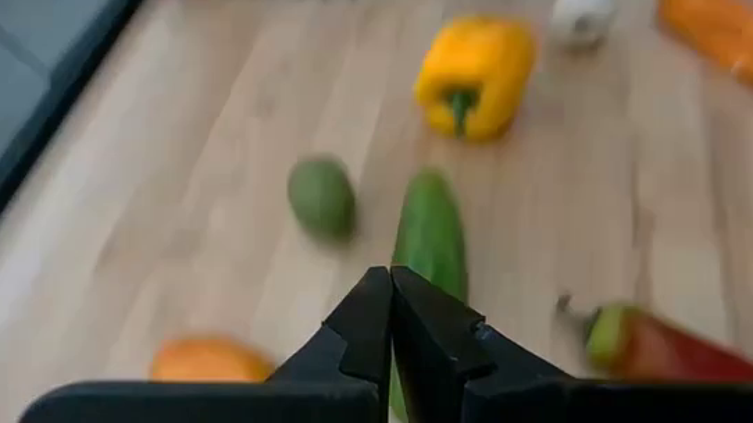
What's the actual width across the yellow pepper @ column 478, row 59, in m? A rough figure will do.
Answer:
0.07 m
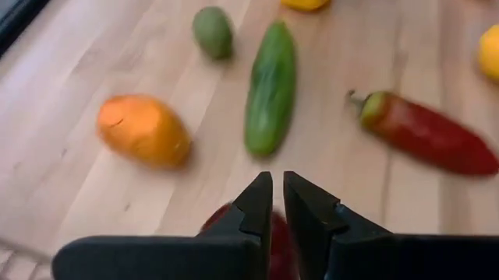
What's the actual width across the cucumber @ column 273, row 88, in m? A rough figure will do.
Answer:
0.04 m
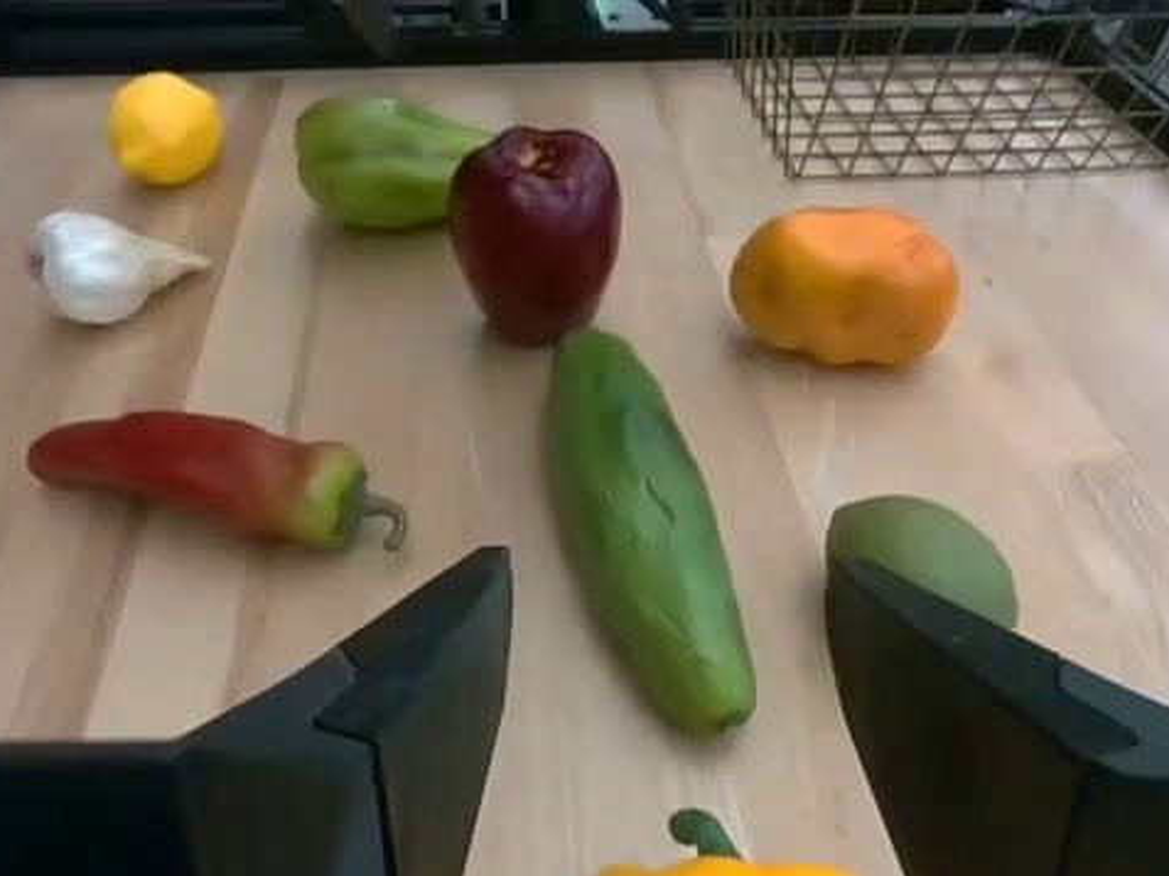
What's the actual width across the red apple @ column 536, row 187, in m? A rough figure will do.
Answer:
0.07 m
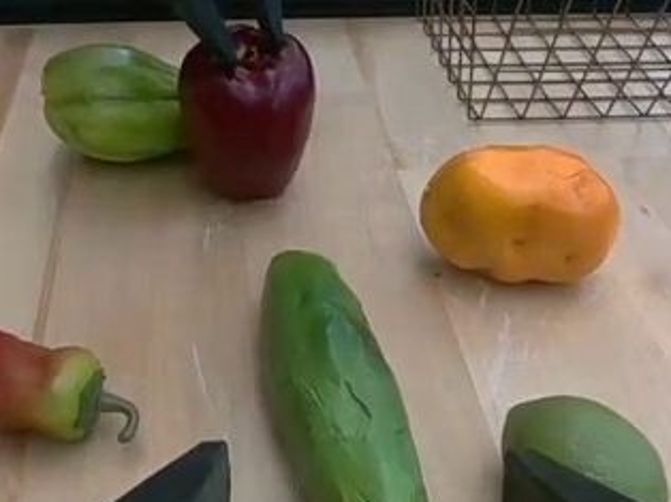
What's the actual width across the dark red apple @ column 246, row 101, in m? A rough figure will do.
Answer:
0.06 m
